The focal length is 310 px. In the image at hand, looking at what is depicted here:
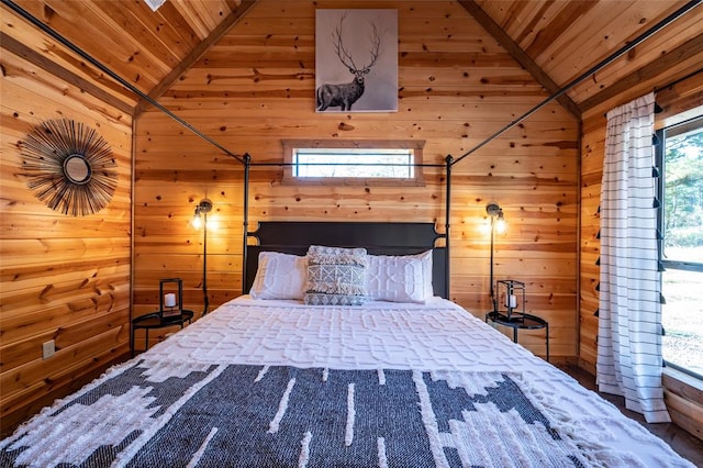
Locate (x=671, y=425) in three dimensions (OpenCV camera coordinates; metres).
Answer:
(2.01, 1.20, 1.97)

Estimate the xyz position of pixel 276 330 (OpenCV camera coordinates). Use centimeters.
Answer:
(-40, 51, 166)

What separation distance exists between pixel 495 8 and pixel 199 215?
3.18 meters

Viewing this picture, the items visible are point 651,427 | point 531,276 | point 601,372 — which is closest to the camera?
point 651,427

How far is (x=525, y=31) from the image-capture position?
266 centimetres

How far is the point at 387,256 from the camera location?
261 cm

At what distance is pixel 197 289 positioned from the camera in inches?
117

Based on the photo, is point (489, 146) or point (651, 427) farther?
point (489, 146)

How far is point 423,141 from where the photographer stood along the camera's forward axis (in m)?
2.92

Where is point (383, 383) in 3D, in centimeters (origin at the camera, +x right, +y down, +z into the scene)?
(11, 51, 107)

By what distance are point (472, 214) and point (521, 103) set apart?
112 centimetres

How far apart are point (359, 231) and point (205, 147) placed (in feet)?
5.44

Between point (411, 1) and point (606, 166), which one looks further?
point (411, 1)

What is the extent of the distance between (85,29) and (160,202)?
4.54ft

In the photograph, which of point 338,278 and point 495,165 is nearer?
point 338,278

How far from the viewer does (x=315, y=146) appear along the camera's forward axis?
2.94 metres

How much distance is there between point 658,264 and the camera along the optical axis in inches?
82.0

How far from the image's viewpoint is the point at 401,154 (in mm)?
3018

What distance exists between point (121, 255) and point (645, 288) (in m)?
4.12

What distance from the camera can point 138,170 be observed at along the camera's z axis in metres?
2.97

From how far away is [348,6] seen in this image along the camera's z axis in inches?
116

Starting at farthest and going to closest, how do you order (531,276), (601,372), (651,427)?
(531,276) > (601,372) > (651,427)

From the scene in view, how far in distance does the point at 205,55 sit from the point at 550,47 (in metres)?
3.05
